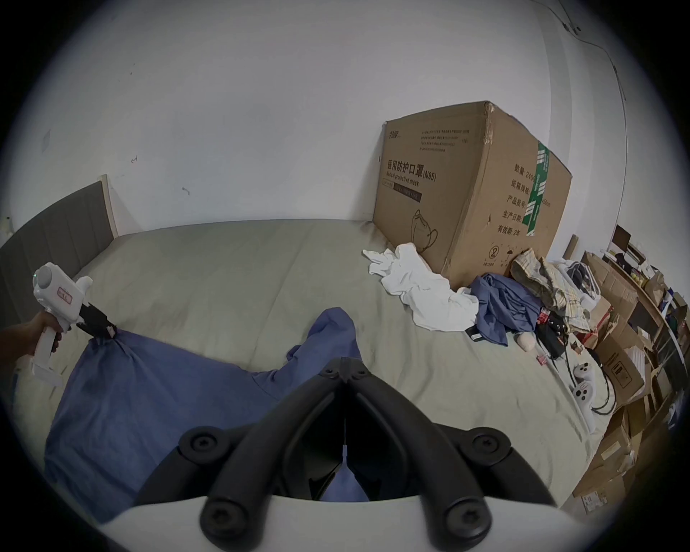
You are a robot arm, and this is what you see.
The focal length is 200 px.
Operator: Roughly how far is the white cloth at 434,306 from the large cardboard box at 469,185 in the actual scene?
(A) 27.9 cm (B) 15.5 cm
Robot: A
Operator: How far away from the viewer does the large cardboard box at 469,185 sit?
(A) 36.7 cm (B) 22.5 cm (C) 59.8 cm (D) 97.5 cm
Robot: A
